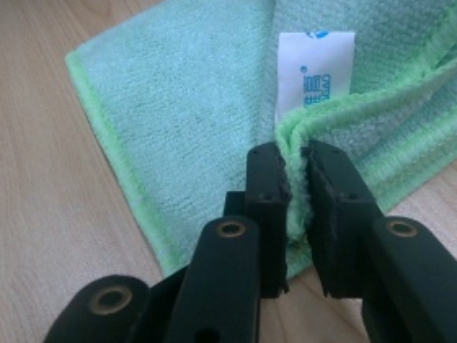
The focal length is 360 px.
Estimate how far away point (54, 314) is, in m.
0.115
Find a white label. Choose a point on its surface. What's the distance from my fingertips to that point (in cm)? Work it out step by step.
Where the fingertips would meet: at (290, 172), depth ≈ 11.2 cm
White label: at (315, 71), depth ≈ 10.3 cm
Forward = object depth − fingertip depth = 10.3 − 11.2 = -0.9 cm
Right of the fingertips ≈ 0.7 cm
Down from the fingertips ≈ -3.0 cm
Straight-line distance = √(forward² + right² + down²) = √((-0.9)² + 0.7² + (-3.0)²) = 3.2 cm
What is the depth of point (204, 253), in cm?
6.2
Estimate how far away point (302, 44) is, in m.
0.101
